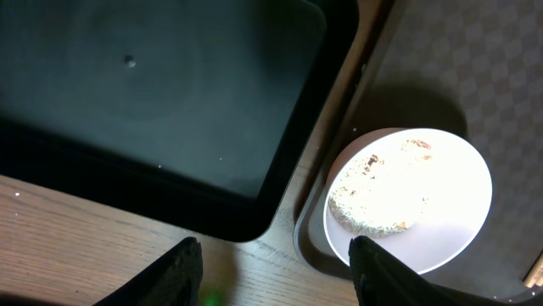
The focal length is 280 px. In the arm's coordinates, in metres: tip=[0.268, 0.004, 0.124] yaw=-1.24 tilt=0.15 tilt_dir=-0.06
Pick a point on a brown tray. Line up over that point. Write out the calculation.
Brown tray: at (487, 276)
Where the gripper would land: (262, 143)
Offset right in the picture ≈ 0.231 m
Offset up in the picture ≈ -0.144 m
Picture right, in the arm's axes = (cos(yaw), sin(yaw)) = (cos(-1.24), sin(-1.24)) = (0.325, -0.946)
Picture up, in the arm's axes = (-sin(yaw), cos(yaw)) = (0.946, 0.325)
Move = offset right * picture right + offset up * picture up = 0.231 * (0.325, -0.946) + (-0.144) * (0.946, 0.325) = (-0.061, -0.265) m
Goal = tip + move = (0.268, 0.004) + (-0.061, -0.265) = (0.207, -0.261) m
Distance to move = sqrt((-0.061)^2 + (-0.265)^2) = 0.272 m
Lined up already (within 0.02 m)? 0.272 >= 0.02, so no
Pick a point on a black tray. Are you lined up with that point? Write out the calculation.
Black tray: at (166, 137)
Where the gripper would land: (262, 143)
Offset right in the picture ≈ -0.076 m
Offset up in the picture ≈ 0.005 m
Picture right, in the arm's axes = (cos(yaw), sin(yaw)) = (cos(-1.24), sin(-1.24)) = (0.325, -0.946)
Picture up, in the arm's axes = (-sin(yaw), cos(yaw)) = (0.946, 0.325)
Move = offset right * picture right + offset up * picture up = -0.076 * (0.325, -0.946) + 0.005 * (0.946, 0.325) = (-0.020, 0.074) m
Goal = tip + move = (0.268, 0.004) + (-0.020, 0.074) = (0.248, 0.078) m
Distance to move = sqrt((-0.020)^2 + 0.074^2) = 0.077 m
Lined up (within 0.02 m)? 0.077 >= 0.02, so no
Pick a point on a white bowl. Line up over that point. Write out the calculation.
White bowl: at (428, 245)
Where the gripper would land: (262, 143)
Offset right in the picture ≈ 0.137 m
Offset up in the picture ≈ -0.080 m
Picture right, in the arm's axes = (cos(yaw), sin(yaw)) = (cos(-1.24), sin(-1.24)) = (0.325, -0.946)
Picture up, in the arm's axes = (-sin(yaw), cos(yaw)) = (0.946, 0.325)
Move = offset right * picture right + offset up * picture up = 0.137 * (0.325, -0.946) + (-0.080) * (0.946, 0.325) = (-0.031, -0.156) m
Goal = tip + move = (0.268, 0.004) + (-0.031, -0.156) = (0.237, -0.152) m
Distance to move = sqrt((-0.031)^2 + (-0.156)^2) = 0.159 m
Lined up already (within 0.02 m)? 0.159 >= 0.02, so no
